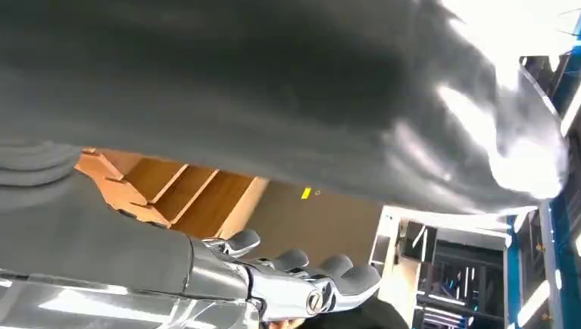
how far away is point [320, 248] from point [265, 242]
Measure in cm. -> 10.3 centimeters.
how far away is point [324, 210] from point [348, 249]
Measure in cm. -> 8.7 centimeters.
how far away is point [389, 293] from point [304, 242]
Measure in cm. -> 258.9 centimeters.
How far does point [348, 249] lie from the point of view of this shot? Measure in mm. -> 409 millimeters.
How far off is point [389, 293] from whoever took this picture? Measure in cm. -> 271.0 centimeters.
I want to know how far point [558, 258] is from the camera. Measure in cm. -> 351.4 centimeters.
